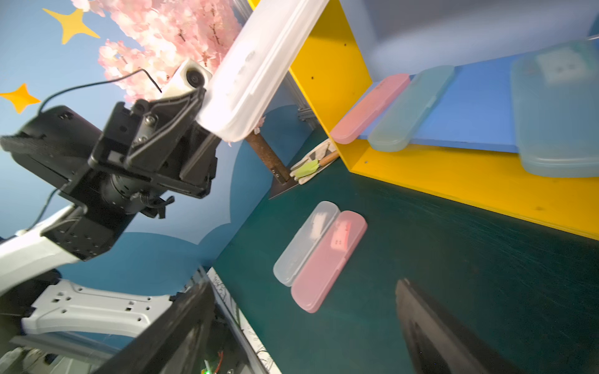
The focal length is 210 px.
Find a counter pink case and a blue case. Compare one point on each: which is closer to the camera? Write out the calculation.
Counter pink case: pixel (317, 277), depth ≈ 43.6 cm
Blue case: pixel (394, 131), depth ≈ 36.9 cm
Compare the depths: 36.9 < 43.6
Closer: blue case
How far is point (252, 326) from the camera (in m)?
0.464
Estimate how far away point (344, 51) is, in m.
0.523
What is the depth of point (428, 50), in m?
0.535
